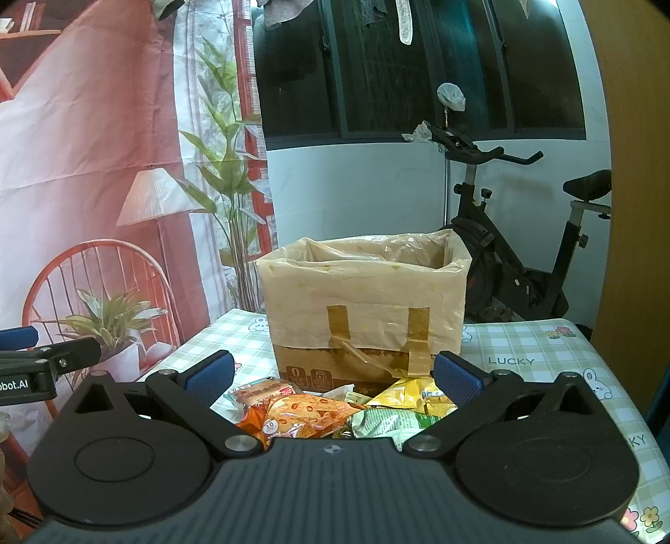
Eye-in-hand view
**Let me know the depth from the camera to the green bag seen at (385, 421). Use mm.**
~316 mm

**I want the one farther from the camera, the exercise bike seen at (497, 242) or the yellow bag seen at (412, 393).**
the exercise bike

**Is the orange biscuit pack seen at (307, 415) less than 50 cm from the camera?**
yes

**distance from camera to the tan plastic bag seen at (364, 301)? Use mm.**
~409 mm

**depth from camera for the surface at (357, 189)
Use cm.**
~153.0 cm

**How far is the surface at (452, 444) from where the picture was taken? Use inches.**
~2.2 in

